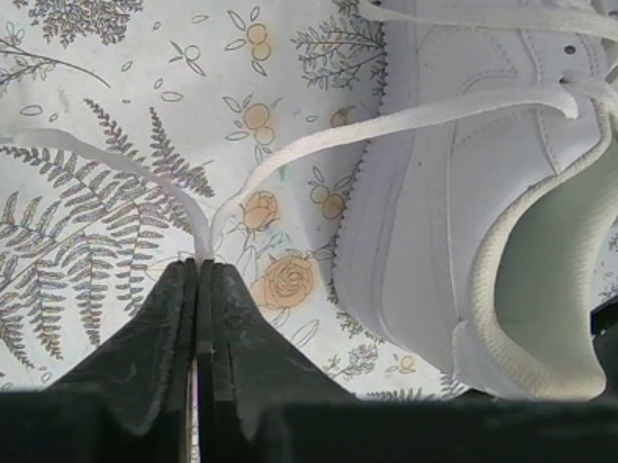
Q1. Report the depth value at the spot at <524, 302>.
A1. About 29.5 centimeters from the camera.

Q2. What's the camera's distance to the spot at <287, 188>?
A2. 32.2 centimeters or so.

Q3. I need to know if the spot at <512, 362> is closer than 10 centimeters to the camera.
A3. no

Q4. Please give distance of the spot at <524, 302> from the spot at <512, 362>.
A4. ~4.1 centimeters

Q5. please estimate depth for the spot at <324, 33>
A5. Somewhere near 31.3 centimeters.

